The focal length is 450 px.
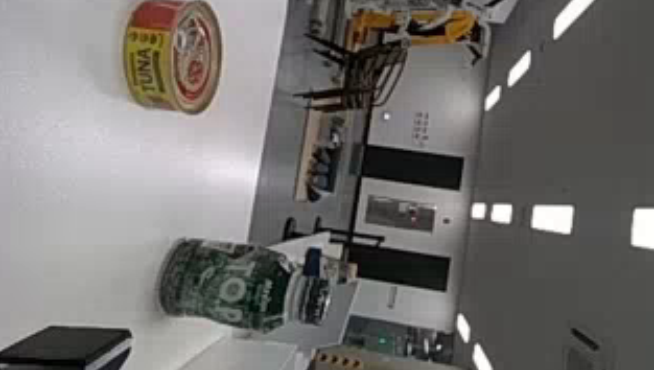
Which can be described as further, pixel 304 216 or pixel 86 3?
pixel 304 216

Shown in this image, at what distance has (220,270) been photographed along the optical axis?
1.194 ft

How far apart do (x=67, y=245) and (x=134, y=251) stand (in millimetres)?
69

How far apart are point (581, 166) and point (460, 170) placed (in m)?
5.213

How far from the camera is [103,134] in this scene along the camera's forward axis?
27.6cm

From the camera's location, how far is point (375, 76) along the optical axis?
12.764 feet

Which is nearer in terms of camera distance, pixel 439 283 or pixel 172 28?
pixel 172 28

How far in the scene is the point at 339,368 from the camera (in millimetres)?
7877

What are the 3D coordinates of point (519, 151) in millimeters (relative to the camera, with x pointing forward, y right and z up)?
(6672, 2920, 509)

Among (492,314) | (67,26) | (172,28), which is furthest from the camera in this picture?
(492,314)

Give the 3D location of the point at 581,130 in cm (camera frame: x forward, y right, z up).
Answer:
(444.1, 261.3, 55.6)

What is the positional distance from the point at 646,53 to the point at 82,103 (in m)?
4.153

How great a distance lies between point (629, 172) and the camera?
3355 millimetres

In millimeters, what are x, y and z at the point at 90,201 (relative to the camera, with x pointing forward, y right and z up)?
(276, -139, -9)

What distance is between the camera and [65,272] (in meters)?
0.265

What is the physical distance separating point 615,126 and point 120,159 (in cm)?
430.3

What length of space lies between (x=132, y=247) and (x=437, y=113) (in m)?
9.763

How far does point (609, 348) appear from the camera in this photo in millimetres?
3339

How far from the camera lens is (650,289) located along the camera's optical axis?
287.9 cm

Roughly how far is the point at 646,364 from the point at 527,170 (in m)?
3.665

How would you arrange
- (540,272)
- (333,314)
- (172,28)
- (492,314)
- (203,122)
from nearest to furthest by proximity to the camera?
(172,28)
(203,122)
(333,314)
(540,272)
(492,314)

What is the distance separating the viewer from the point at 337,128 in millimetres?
5412

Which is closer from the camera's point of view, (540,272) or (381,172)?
(540,272)
